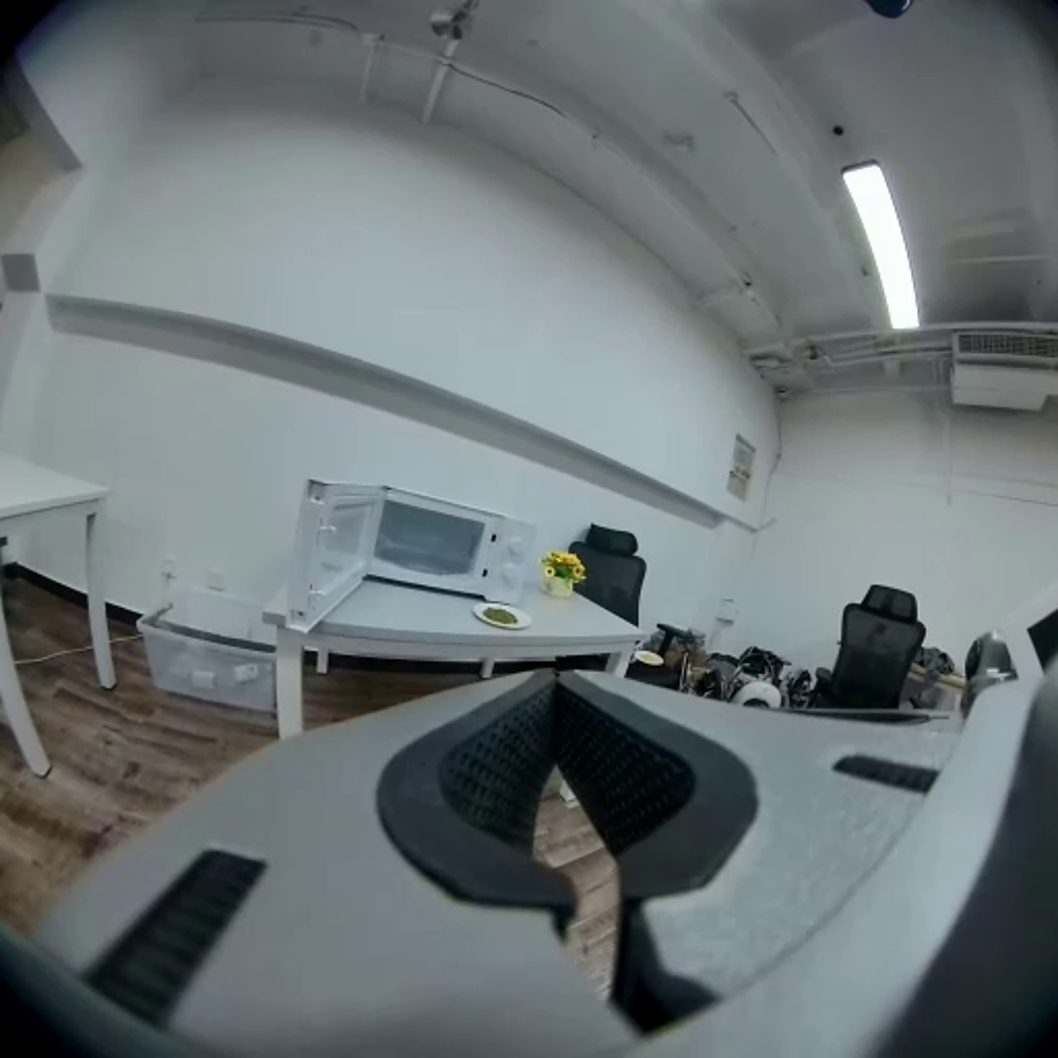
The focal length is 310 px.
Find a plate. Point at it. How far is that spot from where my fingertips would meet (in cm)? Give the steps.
Where the fingertips would meet: at (577, 667), depth ≈ 11.0 cm
Plate: at (523, 618), depth ≈ 81.0 cm
Ahead = object depth - fingertip depth = 81.0 - 11.0 = 70.0 cm
Right of the fingertips ≈ -9.4 cm
Down from the fingertips ≈ 20.0 cm
Distance = sqrt(ahead^2 + right^2 + down^2) = sqrt(70.0^2 + (-9.4)^2 + 20.0^2) = 73.4 cm
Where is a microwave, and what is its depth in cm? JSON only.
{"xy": [354, 530], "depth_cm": 61.7}
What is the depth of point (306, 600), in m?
0.411
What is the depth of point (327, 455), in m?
1.239
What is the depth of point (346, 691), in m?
1.222
